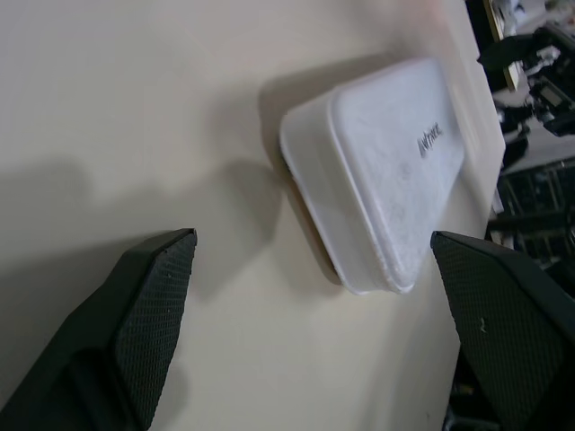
Looking through the camera, the point at (321, 167) is about 0.124 metres away.
Measured from the camera, the point at (441, 240) is 0.097 metres away.
The distance separating the point at (60, 252) and the point at (441, 240) is roughly 0.095 metres.
In the depth comparison of the point at (252, 110) and the point at (57, 251), the closer one is the point at (57, 251).
From the lens, the point at (60, 252) is about 0.079 metres away.
From the point at (367, 194) to the point at (57, 251) it is 0.092 metres.
